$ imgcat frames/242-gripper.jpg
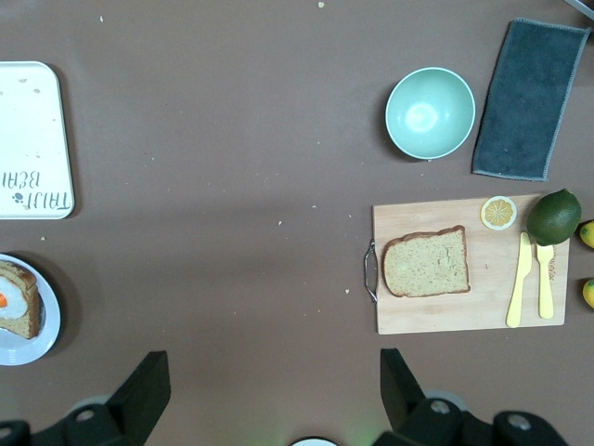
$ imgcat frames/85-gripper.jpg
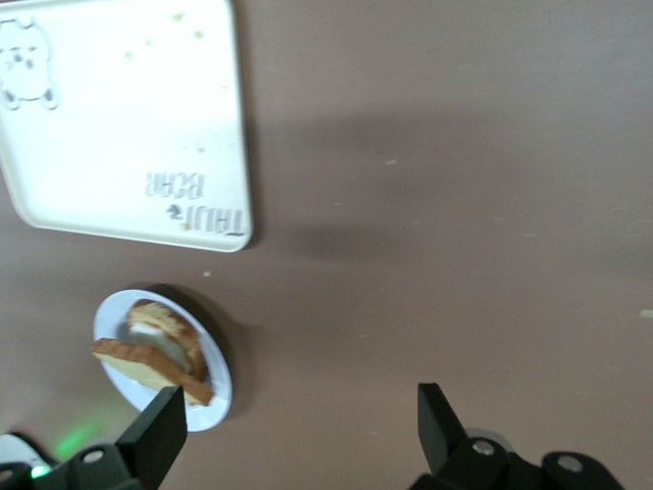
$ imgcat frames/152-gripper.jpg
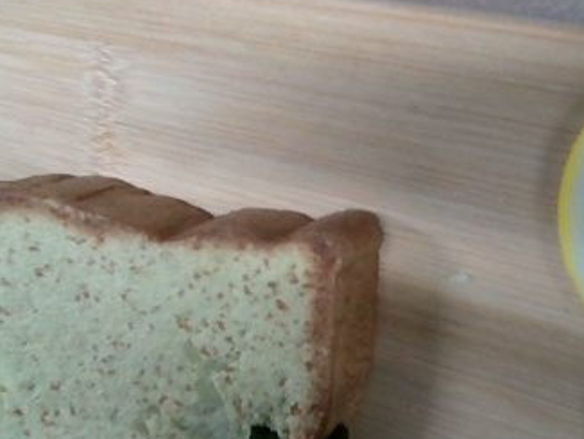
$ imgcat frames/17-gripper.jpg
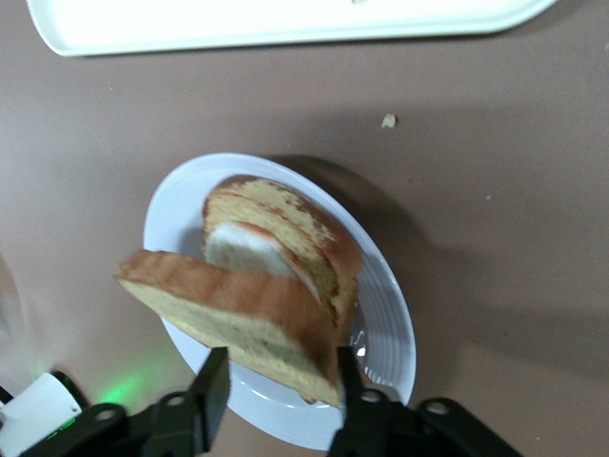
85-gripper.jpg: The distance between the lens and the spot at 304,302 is 446 mm.
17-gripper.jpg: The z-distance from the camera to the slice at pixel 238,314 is 143 mm.
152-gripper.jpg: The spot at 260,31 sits 148 mm from the camera.
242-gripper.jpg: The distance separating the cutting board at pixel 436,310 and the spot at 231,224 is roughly 395 mm.
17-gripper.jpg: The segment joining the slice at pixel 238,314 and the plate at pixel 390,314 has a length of 87 mm.
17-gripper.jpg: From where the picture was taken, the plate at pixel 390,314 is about 193 mm away.
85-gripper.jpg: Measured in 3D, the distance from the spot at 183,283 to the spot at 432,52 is 387 mm.
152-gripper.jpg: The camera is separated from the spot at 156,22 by 160 mm.
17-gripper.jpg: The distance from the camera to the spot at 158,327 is 392 mm.
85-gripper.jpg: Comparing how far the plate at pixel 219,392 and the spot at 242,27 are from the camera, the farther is the plate at pixel 219,392.
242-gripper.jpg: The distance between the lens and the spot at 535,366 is 655 mm.
